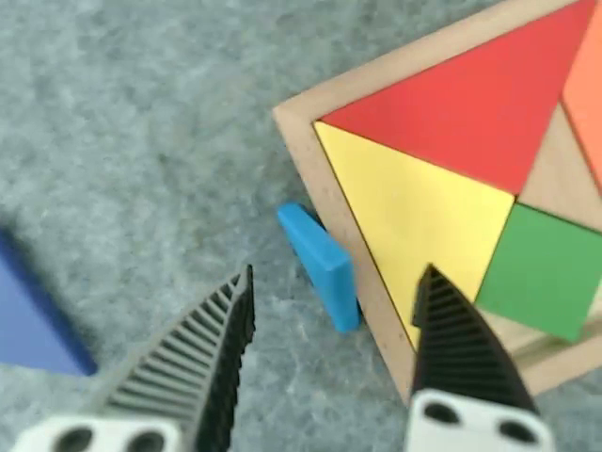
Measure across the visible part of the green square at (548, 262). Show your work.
True span ≈ 3.3 cm
Endpoints: (525, 324), (564, 221)
Apparent span = sqrt((564 - 525)^2 + (324 - 221)^2) = 110 px
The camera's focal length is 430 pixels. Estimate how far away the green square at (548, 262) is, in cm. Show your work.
Depth = focal length * true span / apparent span = 430 * 3.3 / 110 = 12.9 cm
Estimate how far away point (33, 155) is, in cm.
13.4
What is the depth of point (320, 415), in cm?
13.7
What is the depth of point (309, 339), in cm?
13.5
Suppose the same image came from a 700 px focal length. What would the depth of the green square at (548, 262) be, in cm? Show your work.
Depth = focal length * true span / apparent span = 700 * 3.3 / 110 = 21.0 cm
